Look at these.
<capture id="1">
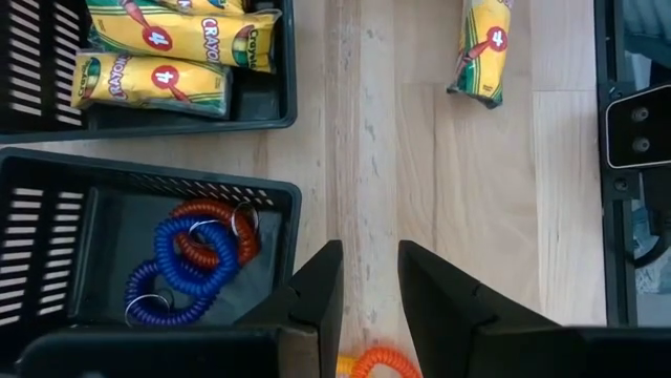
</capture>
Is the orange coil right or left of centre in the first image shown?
left

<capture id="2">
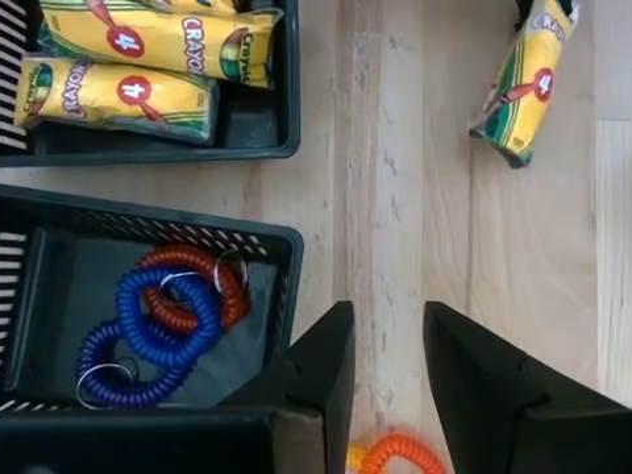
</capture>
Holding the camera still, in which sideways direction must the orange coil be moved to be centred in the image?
right

